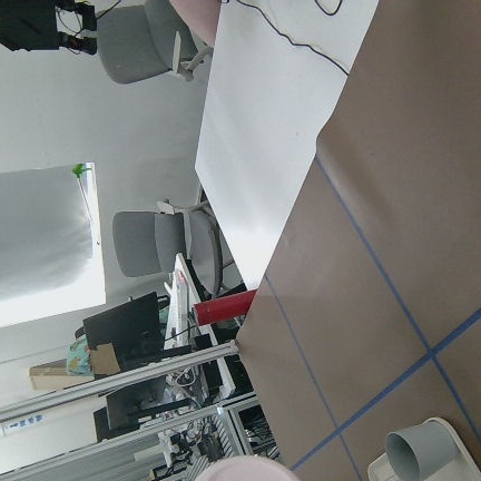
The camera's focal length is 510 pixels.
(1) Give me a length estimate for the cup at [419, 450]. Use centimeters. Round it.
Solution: Measured end to end, the cup at [419, 450] is approximately 10 cm.
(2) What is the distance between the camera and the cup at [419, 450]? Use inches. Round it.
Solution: The cup at [419, 450] has a depth from the camera of 28 in.
